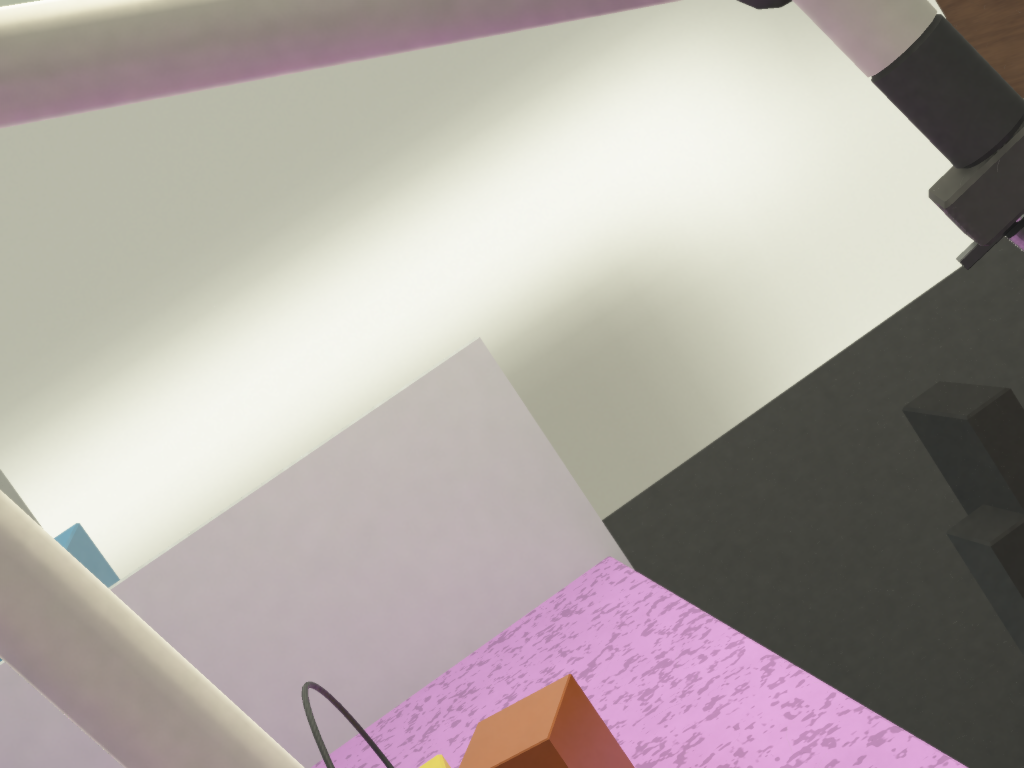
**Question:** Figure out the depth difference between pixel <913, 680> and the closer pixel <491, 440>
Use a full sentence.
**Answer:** Seen from the camera, pixel <913, 680> lies further off than pixel <491, 440> by about 1.63 m.

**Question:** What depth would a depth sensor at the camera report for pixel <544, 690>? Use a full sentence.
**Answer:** In this image, the depth of pixel <544, 690> is roughly 0.98 m.

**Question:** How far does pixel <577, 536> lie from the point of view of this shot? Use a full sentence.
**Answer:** Relative to the camera, pixel <577, 536> sits at a depth of 1.47 m.

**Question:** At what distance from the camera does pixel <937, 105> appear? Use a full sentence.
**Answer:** The camera is separated from pixel <937, 105> by 0.77 m.

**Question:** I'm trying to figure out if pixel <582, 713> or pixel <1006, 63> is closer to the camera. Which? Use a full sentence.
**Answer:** Looking at pixel <582, 713> and pixel <1006, 63>, what sits nearer the lens is pixel <582, 713>.

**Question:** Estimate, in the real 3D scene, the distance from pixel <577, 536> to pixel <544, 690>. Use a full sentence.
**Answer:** Going straight from pixel <577, 536> to pixel <544, 690> covers 0.49 m.

